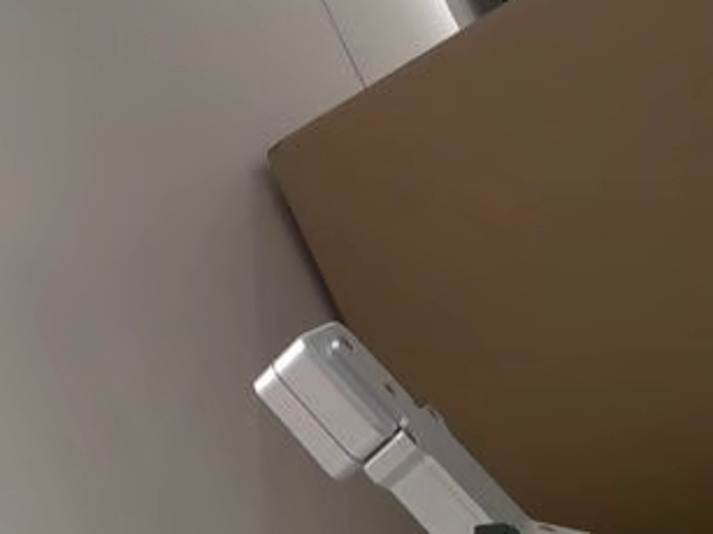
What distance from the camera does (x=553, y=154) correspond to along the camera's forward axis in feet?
2.788

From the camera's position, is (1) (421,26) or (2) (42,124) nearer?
(2) (42,124)

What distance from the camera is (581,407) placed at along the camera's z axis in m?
0.878

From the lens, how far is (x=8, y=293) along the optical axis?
2.073 feet

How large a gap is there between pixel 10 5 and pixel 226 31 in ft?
1.153

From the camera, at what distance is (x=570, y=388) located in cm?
88.0

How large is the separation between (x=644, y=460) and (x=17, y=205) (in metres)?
0.595

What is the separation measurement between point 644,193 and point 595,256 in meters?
0.069

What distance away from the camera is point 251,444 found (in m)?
0.803

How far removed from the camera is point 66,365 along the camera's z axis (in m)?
0.653

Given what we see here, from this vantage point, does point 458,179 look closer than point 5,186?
No

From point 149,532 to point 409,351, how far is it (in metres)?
0.364

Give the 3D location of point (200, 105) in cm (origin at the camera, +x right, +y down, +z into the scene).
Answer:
(-16.3, -16.9, 94.9)

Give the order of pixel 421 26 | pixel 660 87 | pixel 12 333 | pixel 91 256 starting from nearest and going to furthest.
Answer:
pixel 12 333, pixel 91 256, pixel 660 87, pixel 421 26

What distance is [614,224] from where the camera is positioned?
839 millimetres

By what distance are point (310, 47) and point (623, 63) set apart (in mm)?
545

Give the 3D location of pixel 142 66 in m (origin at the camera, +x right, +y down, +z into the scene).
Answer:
(-0.211, -0.198, 0.886)

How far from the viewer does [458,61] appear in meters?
0.871

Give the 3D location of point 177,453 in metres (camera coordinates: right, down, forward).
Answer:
(-0.142, 0.149, 0.716)

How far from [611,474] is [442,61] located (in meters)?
0.416

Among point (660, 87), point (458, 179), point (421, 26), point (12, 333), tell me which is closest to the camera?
point (12, 333)

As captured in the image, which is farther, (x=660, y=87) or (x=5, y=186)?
(x=660, y=87)

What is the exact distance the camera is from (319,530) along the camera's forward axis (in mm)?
834
